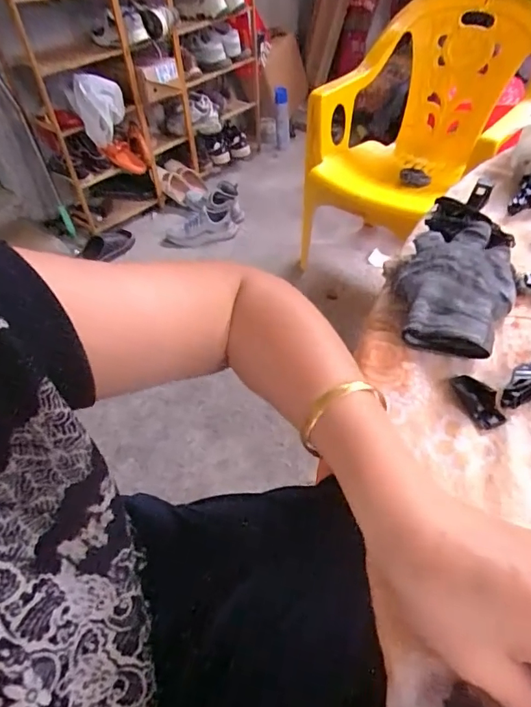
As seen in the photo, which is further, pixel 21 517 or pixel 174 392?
pixel 174 392

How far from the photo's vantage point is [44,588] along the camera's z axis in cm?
25.6

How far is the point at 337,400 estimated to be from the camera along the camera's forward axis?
0.272 meters

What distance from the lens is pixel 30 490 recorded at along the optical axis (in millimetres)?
247

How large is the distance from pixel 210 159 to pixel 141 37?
0.642 metres

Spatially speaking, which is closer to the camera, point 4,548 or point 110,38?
point 4,548

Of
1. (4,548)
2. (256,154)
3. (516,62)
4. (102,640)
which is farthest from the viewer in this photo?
(256,154)

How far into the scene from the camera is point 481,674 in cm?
20.4

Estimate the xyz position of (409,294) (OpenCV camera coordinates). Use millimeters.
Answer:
(117, -49, 377)

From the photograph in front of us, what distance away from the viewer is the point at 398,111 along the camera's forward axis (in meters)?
2.118

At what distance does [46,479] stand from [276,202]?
5.852 feet

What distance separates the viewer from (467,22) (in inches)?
52.14

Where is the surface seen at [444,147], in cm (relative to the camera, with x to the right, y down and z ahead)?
(56.5, -65.2, 142.1)

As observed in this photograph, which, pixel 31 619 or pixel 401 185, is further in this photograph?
pixel 401 185

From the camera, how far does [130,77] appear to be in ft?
4.783

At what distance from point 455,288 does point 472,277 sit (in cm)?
1.7

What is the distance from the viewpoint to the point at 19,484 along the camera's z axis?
24.2 centimetres

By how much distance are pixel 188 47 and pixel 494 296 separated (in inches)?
67.67

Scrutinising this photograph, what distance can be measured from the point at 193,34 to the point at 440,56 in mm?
861

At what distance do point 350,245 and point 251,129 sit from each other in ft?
2.573

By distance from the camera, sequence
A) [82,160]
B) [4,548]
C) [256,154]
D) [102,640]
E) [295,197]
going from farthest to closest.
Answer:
1. [256,154]
2. [295,197]
3. [82,160]
4. [102,640]
5. [4,548]

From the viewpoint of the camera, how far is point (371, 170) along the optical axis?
1.371m

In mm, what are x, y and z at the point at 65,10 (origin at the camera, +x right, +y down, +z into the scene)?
(-629, -1080, 1389)
